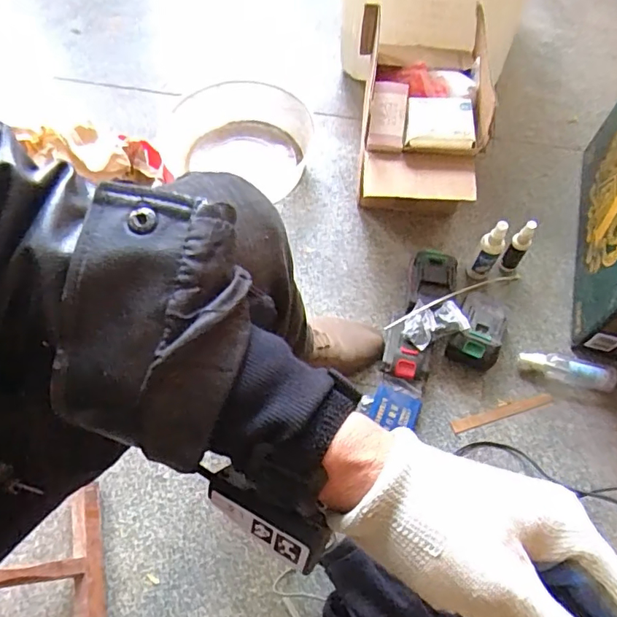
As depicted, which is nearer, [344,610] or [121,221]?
[121,221]

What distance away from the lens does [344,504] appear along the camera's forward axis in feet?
0.741

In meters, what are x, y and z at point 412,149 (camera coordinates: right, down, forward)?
(0.155, -0.237, 0.757)

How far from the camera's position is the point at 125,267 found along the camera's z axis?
0.229 metres

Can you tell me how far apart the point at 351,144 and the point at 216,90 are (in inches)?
10.45

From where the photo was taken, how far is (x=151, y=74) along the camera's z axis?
105.3cm

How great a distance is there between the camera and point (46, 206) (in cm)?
23.6

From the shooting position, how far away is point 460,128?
750 millimetres

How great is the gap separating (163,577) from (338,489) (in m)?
0.559

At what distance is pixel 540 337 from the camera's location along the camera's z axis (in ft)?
2.645

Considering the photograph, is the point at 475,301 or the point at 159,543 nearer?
the point at 159,543

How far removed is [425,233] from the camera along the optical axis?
0.875 metres

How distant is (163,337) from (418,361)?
0.575 metres

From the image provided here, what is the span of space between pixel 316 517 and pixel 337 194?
0.731 m

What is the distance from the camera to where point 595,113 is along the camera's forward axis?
3.223 feet

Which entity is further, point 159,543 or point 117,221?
point 159,543

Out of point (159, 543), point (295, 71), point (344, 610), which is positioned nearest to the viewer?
point (344, 610)

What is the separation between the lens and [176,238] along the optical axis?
0.233 metres

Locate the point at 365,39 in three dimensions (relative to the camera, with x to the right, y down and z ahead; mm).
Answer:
(93, -436, 824)

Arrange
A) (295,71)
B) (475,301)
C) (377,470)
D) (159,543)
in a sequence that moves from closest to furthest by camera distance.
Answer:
(377,470) → (159,543) → (475,301) → (295,71)

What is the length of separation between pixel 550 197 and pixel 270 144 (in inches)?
20.73

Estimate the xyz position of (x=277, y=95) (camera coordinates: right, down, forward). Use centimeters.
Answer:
(-5.7, -39.2, 93.7)

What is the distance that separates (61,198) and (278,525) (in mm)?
196
